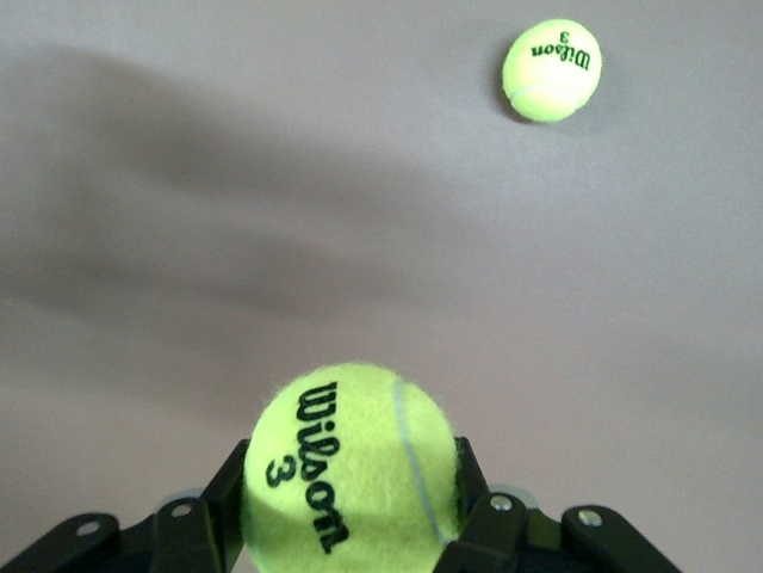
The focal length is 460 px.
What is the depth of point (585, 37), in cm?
31.2
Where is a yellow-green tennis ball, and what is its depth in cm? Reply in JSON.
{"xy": [351, 466], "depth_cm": 10.8}
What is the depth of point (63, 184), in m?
0.43
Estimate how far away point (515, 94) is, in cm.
34.0
